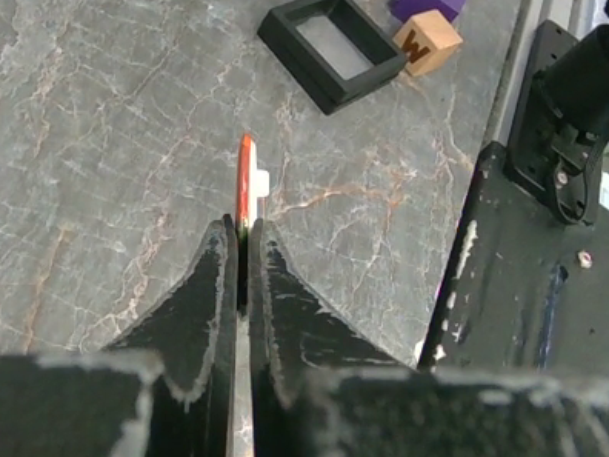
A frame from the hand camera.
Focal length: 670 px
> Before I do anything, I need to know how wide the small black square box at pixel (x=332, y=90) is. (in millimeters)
~73 millimeters
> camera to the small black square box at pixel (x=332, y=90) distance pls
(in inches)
~15.0 inches
